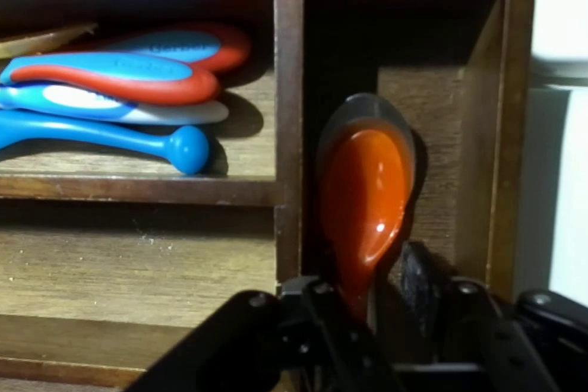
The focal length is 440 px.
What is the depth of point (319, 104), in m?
0.183
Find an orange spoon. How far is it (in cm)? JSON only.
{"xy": [366, 153], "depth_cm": 17.1}
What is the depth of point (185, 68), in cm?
16.3
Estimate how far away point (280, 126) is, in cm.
14.3
